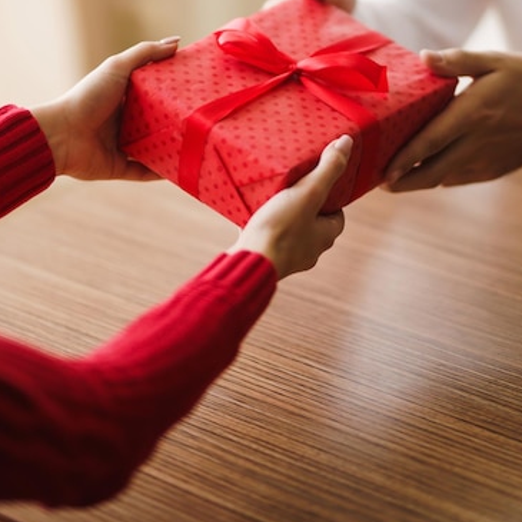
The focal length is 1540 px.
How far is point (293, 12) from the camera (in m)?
1.582
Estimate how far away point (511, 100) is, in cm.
162.8
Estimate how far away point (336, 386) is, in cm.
135.5
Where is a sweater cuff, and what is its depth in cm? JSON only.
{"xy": [243, 279], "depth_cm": 122.7}
